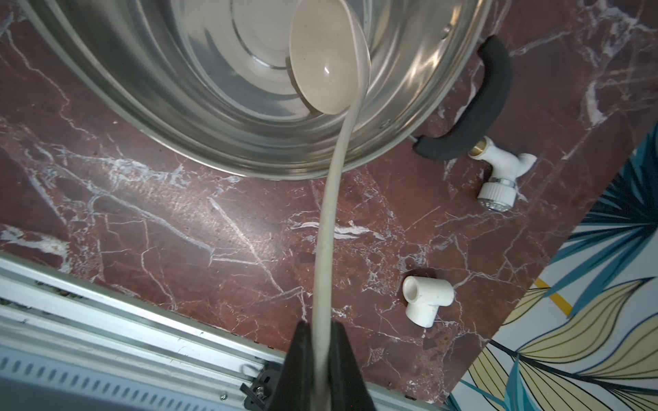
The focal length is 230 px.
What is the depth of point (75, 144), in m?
0.22
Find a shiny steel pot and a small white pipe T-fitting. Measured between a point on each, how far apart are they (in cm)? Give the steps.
Shiny steel pot: pixel (186, 64), depth ≈ 21.4 cm
Small white pipe T-fitting: pixel (428, 293), depth ≈ 31.1 cm
Difference across the image ≈ 35.7 cm
Depth difference = 31.1 − 21.4 = 9.7 cm
Straight-line distance = √(difference across the image² + depth difference²) = √(35.7² + 9.7²) = 37.0 cm
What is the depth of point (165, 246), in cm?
25.7
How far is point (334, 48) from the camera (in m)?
0.19
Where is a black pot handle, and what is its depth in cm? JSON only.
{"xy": [446, 147], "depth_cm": 16.2}
